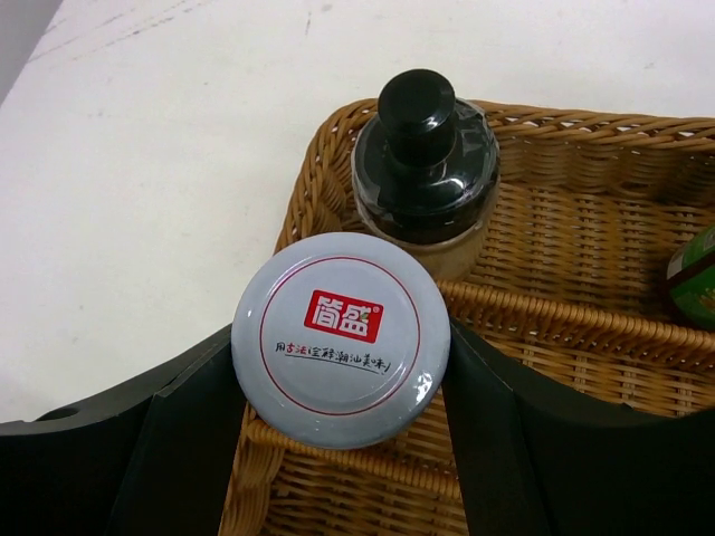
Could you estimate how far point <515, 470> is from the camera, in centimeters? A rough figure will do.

7 centimeters

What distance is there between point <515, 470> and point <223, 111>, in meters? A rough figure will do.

0.35 meters

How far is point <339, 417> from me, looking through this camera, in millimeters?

111 millimeters

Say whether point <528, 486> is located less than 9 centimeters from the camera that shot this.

yes

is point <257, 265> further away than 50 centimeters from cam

no

